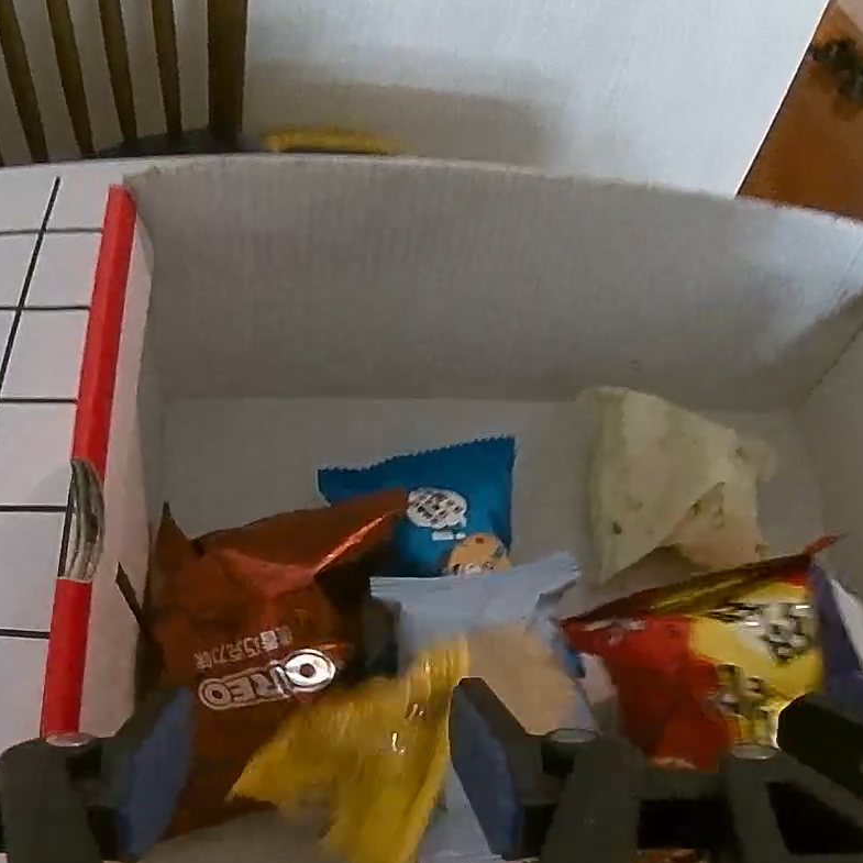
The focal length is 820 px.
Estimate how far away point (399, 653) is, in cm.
21.8
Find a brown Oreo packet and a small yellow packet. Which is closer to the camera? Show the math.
Brown Oreo packet: pixel (247, 621), depth: about 21.4 cm
Small yellow packet: pixel (363, 755), depth: about 19.2 cm
Comparison: 19.2 < 21.4
Closer to the camera: small yellow packet
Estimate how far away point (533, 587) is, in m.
0.227
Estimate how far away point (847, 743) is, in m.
0.135
